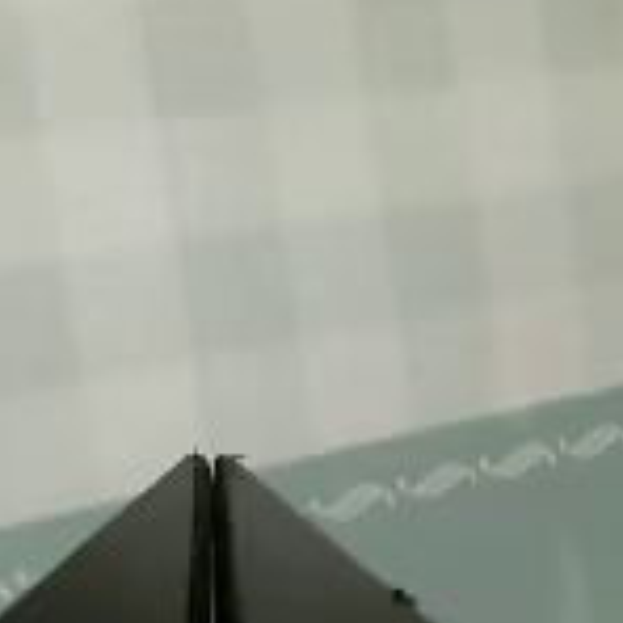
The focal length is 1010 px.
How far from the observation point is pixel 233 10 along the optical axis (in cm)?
35.2

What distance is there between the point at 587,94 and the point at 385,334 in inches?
5.02

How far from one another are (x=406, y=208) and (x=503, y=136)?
4.9 cm

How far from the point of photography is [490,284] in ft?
1.277

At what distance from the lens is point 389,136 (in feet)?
1.231

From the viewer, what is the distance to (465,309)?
1.262 ft

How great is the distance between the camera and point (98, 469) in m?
0.330

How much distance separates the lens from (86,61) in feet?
1.090

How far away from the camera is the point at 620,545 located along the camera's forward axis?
1.332 ft

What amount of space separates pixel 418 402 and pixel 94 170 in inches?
5.66

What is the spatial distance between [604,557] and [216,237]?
0.648 feet

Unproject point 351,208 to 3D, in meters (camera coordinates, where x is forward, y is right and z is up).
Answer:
(0.369, 0.014, 0.037)

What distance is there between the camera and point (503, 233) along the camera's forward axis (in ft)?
1.285

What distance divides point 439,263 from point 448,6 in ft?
0.312

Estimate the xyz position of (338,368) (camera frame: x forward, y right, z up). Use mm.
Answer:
(365, 10, -20)

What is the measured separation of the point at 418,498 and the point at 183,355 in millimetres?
104

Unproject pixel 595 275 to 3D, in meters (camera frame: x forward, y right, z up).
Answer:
(0.407, 0.111, 0.014)

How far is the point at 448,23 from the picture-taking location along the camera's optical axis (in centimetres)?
38.3
